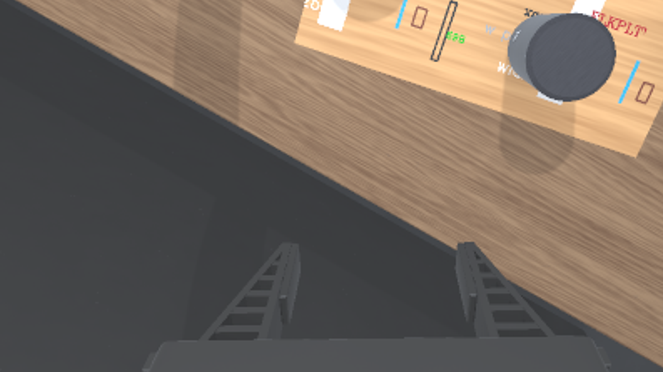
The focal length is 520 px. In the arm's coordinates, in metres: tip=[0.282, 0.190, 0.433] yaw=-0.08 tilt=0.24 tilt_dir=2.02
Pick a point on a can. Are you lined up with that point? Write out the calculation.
Can: pixel (563, 54)
Spot straight below the gripper: (421, 97)
Error right in the image ≈ 0.110 m
Error up in the image ≈ 0.054 m
Image right, in the arm's axes = (cos(yaw), sin(yaw)) = (cos(-0.08), sin(-0.08)) = (0.997, -0.080)
Image up, in the arm's axes = (-sin(yaw), cos(yaw)) = (0.080, 0.997)
Move = error right × image right + error up × image up = 0.110 × (0.997, -0.080) + 0.054 × (0.080, 0.997) = (0.114, 0.045) m
Target = tip + move = (0.282, 0.190) + (0.114, 0.045) = (0.396, 0.235) m
Length of the move = √(0.114² + 0.045²) = 0.123 m
Lined up (within 0.02 m)? 0.123 ≥ 0.02, so no
